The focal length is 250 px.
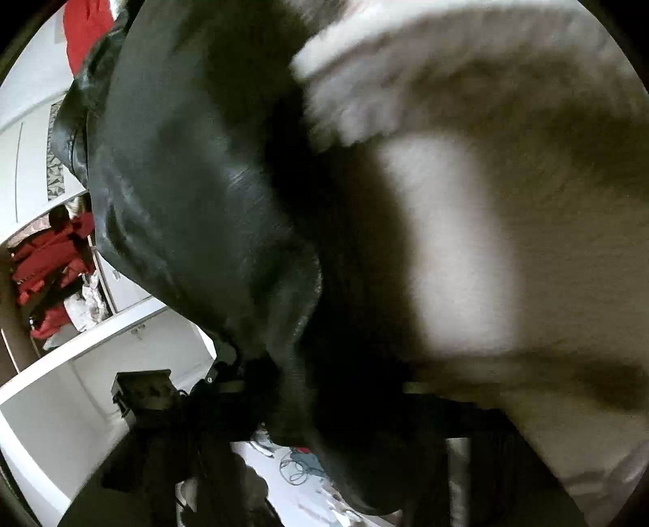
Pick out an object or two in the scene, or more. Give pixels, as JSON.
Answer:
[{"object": "jacket", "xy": [182, 194]}]

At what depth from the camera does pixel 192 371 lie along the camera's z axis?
5.642 ft

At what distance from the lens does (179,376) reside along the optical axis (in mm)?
1643
